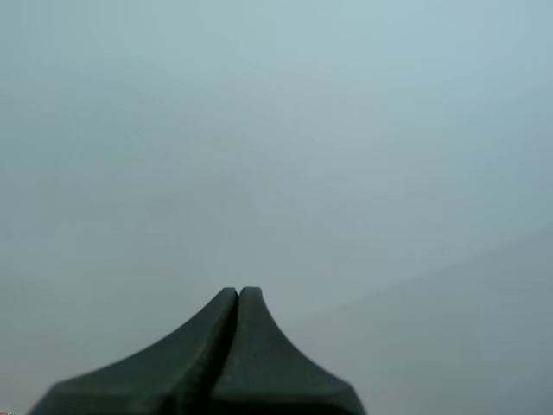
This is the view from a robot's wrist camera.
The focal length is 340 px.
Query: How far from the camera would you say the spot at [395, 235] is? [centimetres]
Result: 34 centimetres
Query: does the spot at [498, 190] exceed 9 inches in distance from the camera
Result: yes
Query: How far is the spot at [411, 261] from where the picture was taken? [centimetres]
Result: 35 centimetres
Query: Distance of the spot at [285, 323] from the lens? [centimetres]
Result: 40 centimetres
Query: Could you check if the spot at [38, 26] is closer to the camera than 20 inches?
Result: yes
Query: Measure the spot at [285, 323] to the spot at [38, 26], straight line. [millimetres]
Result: 389 millimetres
